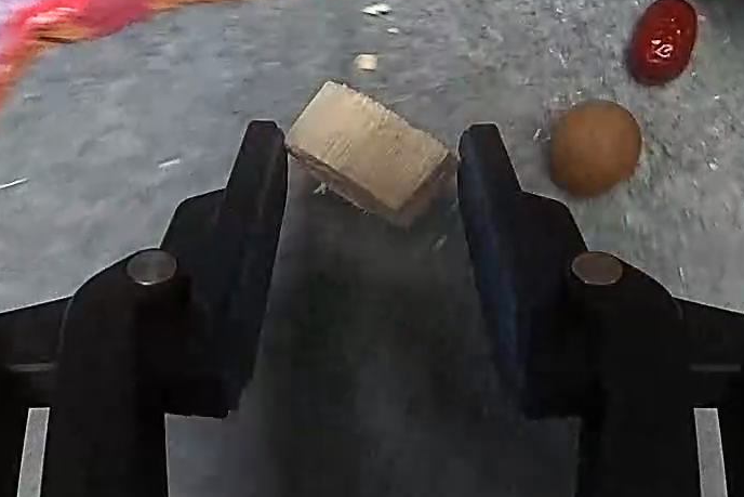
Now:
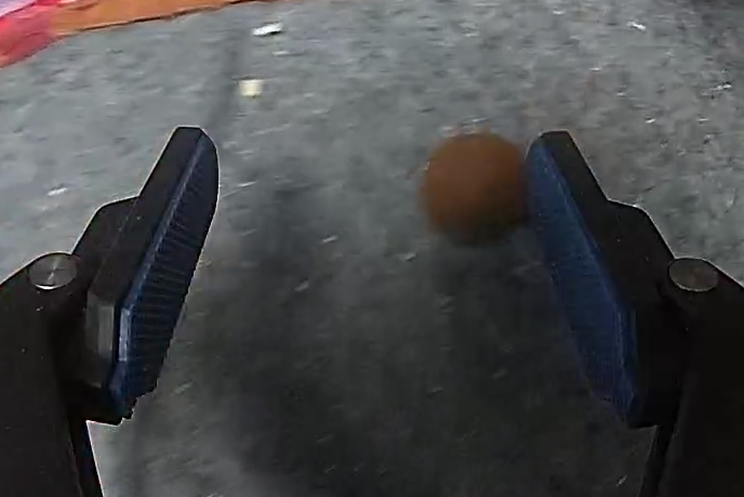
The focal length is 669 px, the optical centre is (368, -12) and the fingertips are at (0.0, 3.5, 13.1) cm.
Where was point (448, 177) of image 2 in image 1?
[577, 139]
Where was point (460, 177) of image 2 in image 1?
[589, 138]
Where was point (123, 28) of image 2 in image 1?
[228, 4]
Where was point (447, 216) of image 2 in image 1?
[577, 173]
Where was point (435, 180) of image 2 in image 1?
[561, 143]
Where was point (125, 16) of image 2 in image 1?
out of view
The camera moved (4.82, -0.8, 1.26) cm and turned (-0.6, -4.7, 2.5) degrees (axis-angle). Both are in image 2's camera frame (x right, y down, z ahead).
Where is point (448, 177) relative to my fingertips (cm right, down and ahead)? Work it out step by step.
In image 1: (577, 139)
Lens distortion: small
With the camera's turn undone = (577, 139) rotated by (0.6, 4.7, -2.5) degrees = (645, 125)
Shift in x = 645 − 448 = 197 px
Pixels from centre = 645 − 368 = 277 px
Depth = (focal length × move right − pixels from centre × move ahead) / shift = (669 × 4.82 − 277 × 1.26) / 197 = (3224.58 − 349.02) / 197 = 2875.56 / 197 = 14.6 cm
Right of the camera ≈ 1.8 cm
Down from the camera ≈ 4.3 cm
Offset = (right, down, depth) − fingertips = (1.8, 4.3, 14.6) − (0.0, 3.5, 13.1) = (1.8, 0.8, 1.5) cm
Is that point where the fingertips would close? maybe
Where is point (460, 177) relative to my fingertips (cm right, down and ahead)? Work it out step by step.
In image 1: (589, 138)
Lens distortion: significant, but it mostly cancels in the depth
With the camera's turn undone = (589, 138) rotated by (0.6, 4.7, -2.5) degrees = (658, 124)
Shift in x = 658 − 460 = 198 px
Pixels from centre = 658 − 368 = 290 px
Depth = (focal length × move right − pixels from centre × move ahead) / shift = (669 × 4.82 − 290 × 1.26) / 198 = (3224.58 − 365.4) / 198 = 2859.18 / 198 = 14.4 cm
Right of the camera = (x − centre x) × depth / focal length = (460 − 368) × 14.4 / 669 = 2.0 cm
Down from the camera = (y − centre y) × depth / focal length = (177 − (-12)) × 14.4 / 669 = 4.1 cm
Offset = (right, down, depth) − fingertips = (2.0, 4.1, 14.4) − (0.0, 3.5, 13.1) = (2.0, 0.6, 1.3) cm
Is that point where the fingertips would close? maybe
